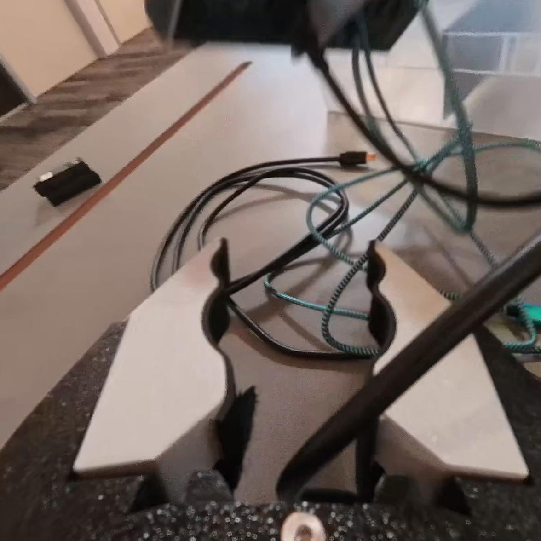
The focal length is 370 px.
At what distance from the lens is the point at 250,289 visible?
0.845 feet

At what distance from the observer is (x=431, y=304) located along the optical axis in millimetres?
95

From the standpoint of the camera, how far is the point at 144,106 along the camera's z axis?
568 mm

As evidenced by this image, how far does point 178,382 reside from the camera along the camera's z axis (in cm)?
7.7

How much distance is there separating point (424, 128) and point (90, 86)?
12.745ft

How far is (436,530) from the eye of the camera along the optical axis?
0.048 meters

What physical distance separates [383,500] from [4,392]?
0.925ft

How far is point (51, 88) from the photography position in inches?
148.21

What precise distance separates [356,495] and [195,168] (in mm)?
337

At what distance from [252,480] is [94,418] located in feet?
0.418

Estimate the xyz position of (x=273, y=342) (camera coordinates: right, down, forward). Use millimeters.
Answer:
(4, 43, 217)

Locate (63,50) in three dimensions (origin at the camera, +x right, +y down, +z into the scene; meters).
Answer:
(-1.943, -2.094, 3.789)

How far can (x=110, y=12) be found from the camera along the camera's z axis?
4085 mm

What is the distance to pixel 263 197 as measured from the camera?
328 millimetres

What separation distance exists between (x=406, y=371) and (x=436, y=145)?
0.301m

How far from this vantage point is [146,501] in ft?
0.209

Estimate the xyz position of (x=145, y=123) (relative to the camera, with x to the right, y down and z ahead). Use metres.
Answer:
(-0.164, -0.195, 0.520)
